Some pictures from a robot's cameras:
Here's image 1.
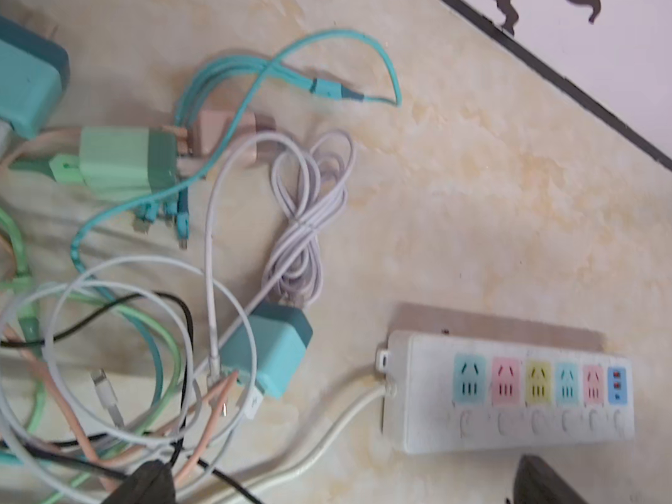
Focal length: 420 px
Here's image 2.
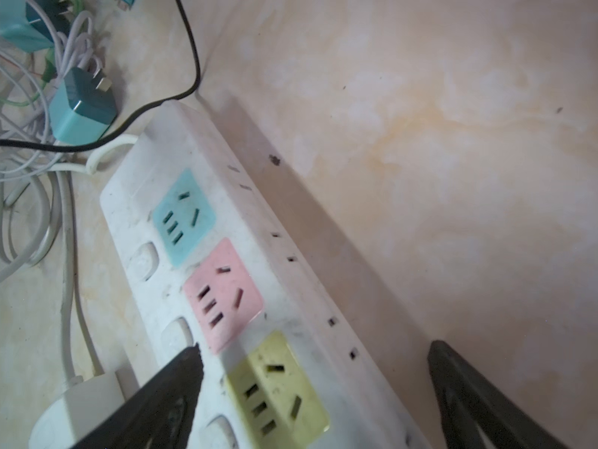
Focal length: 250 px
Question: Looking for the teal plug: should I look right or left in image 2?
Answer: Left.

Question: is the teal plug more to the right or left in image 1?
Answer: Left.

